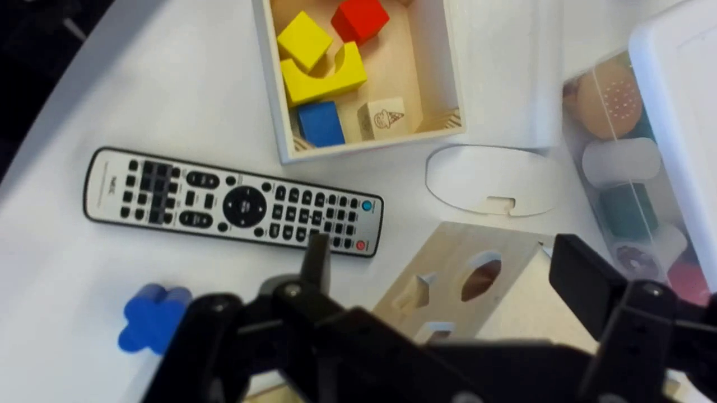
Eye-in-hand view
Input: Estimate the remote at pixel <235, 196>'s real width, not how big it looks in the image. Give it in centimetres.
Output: 4.9
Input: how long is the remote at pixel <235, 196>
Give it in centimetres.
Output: 20.5
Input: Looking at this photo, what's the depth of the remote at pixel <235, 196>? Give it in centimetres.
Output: 29.3
